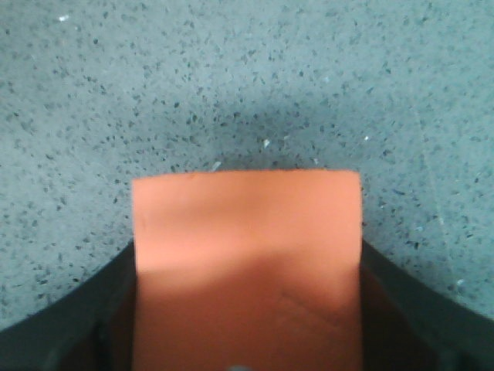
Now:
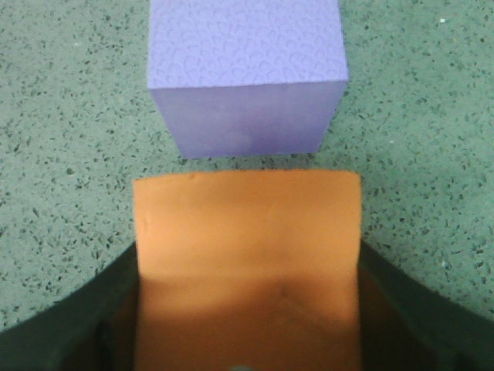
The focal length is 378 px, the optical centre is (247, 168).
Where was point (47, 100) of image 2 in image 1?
out of view
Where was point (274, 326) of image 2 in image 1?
moved
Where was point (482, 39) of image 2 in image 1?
[98, 41]
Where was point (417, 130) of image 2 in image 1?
[4, 149]
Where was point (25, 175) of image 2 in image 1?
out of view
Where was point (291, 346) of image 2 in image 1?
moved
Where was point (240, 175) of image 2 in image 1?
moved
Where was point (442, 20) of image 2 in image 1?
[59, 19]
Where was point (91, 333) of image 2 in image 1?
on the gripper
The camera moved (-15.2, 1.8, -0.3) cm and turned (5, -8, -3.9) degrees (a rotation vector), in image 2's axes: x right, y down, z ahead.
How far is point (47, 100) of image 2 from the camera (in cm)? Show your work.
Same point in image 1: out of view, so can't triangulate
Depth by eye ~ 18.0 cm
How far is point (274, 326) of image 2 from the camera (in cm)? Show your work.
Same point in image 1: it moved, so can't triangulate
Depth by eye ~ 8.8 cm
